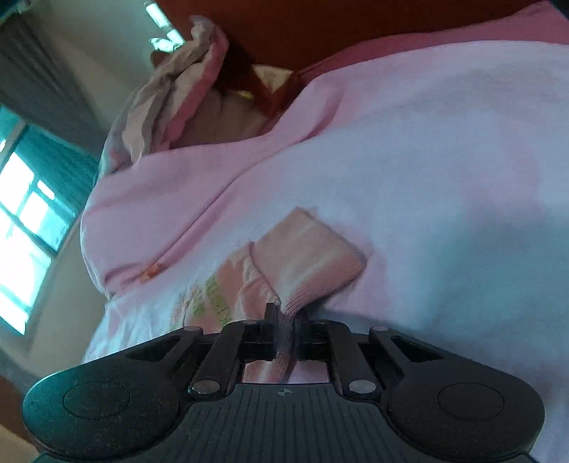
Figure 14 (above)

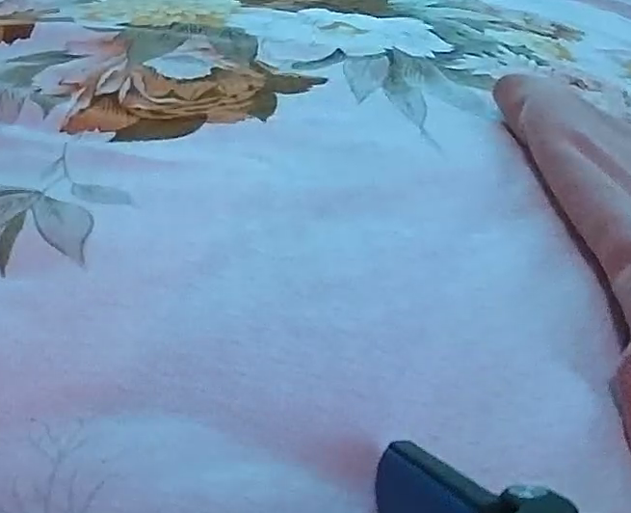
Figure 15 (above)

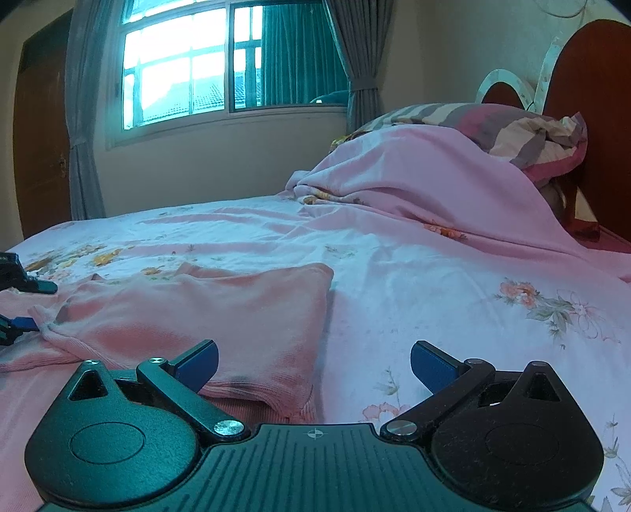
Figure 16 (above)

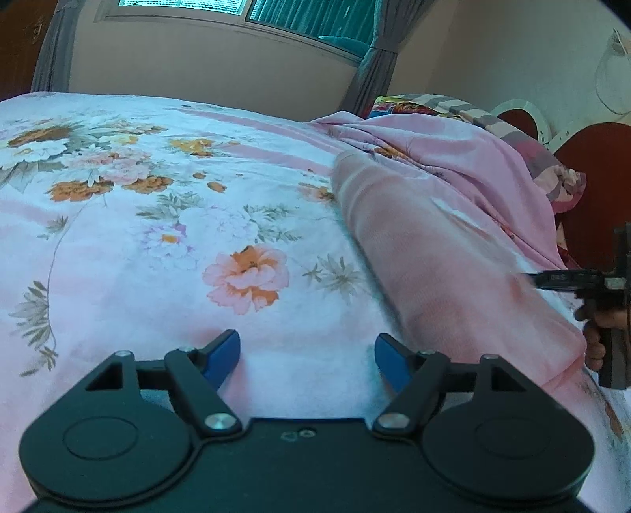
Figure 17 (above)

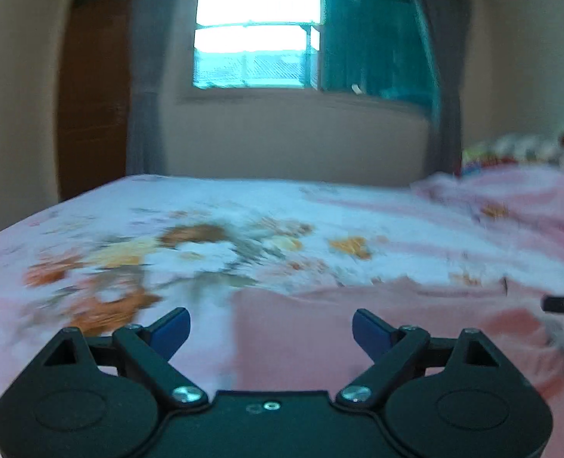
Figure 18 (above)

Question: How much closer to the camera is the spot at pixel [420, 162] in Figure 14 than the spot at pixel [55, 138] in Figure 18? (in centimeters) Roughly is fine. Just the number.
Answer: 156

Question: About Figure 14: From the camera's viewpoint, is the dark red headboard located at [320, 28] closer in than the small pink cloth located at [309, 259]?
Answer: no

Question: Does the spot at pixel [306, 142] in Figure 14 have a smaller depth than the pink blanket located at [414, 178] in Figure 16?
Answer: yes

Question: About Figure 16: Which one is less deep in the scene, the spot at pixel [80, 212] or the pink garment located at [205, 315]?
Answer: pink garment located at [205, 315]

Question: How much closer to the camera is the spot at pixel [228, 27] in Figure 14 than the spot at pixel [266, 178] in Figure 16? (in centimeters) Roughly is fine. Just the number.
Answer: 124

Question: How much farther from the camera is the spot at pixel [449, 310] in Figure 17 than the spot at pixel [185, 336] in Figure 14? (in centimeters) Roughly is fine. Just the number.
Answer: 6

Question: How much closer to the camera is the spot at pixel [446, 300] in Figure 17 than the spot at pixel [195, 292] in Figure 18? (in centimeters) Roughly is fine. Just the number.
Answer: 16

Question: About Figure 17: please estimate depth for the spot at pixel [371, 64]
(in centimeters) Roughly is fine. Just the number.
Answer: 138

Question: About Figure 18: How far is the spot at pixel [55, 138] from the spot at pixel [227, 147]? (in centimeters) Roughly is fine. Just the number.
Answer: 151

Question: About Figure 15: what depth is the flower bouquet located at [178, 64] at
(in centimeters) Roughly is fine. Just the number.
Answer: 34

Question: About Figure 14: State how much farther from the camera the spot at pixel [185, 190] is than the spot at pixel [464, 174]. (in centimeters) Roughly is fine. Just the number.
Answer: 28

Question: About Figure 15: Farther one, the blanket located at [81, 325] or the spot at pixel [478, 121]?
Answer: spot at pixel [478, 121]

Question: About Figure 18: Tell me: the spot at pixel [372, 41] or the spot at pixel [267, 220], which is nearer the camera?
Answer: spot at pixel [267, 220]

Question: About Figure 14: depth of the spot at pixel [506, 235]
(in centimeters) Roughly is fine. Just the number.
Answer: 9

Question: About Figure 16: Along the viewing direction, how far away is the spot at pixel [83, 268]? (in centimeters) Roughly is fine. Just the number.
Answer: 43

